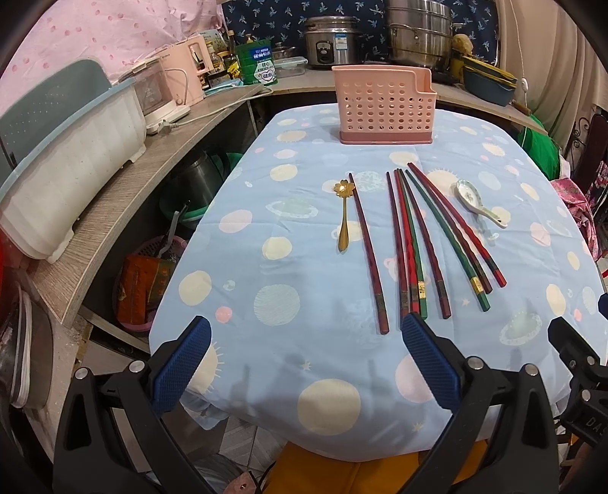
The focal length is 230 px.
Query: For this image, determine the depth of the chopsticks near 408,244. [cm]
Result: 24.3 centimeters.
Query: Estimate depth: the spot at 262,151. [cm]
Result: 43.0 centimeters.
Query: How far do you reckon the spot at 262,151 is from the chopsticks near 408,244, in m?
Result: 0.330 meters.
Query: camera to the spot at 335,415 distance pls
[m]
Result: 0.153 meters.
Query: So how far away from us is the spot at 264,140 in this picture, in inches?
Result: 18.2 inches.
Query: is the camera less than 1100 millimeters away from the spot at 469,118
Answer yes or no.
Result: Yes.
